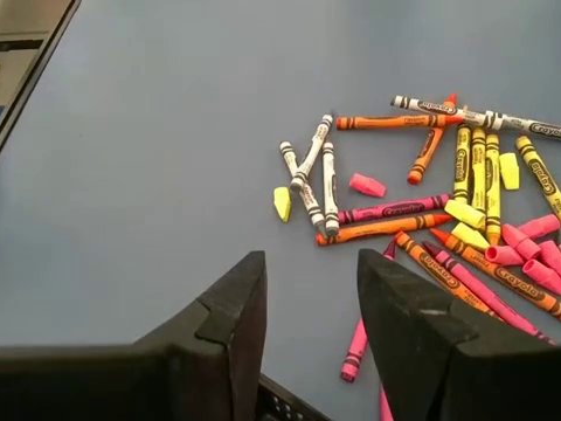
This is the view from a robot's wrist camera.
Input: A list of the two items meant to run from right to left was accidentally written left to right. Which item heads that mistaken list, the orange crayon at pixel 531,292 or the magenta crayon at pixel 414,205?
A. the magenta crayon
B. the orange crayon
Output: A.
Input: To swap the magenta crayon at pixel 414,205 and the orange crayon at pixel 531,292, which way should someone at the camera slide the orange crayon at pixel 531,292, right or left?
A. left
B. right
Output: A.
